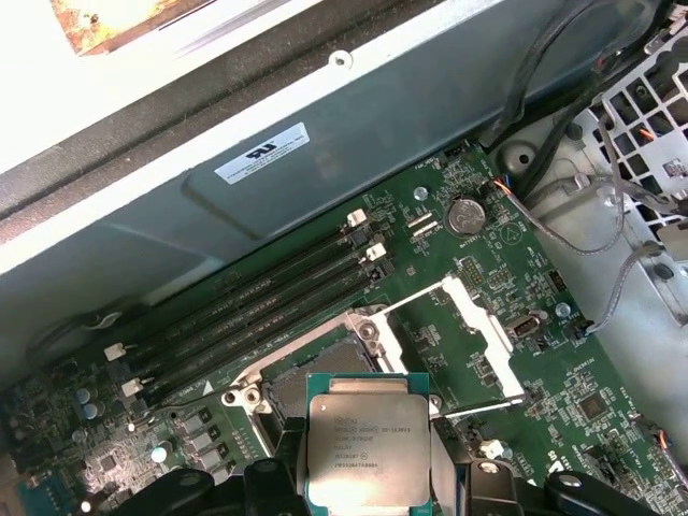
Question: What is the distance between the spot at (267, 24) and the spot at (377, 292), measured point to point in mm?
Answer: About 163 millimeters apart.

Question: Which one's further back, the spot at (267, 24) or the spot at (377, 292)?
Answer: It's the spot at (377, 292).

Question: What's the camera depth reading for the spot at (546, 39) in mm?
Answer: 149 millimeters, roughly.

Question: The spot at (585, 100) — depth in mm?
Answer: 242 millimeters, roughly.

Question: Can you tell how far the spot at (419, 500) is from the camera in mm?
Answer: About 141 millimeters from the camera.

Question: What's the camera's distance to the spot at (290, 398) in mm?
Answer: Approximately 226 millimeters.

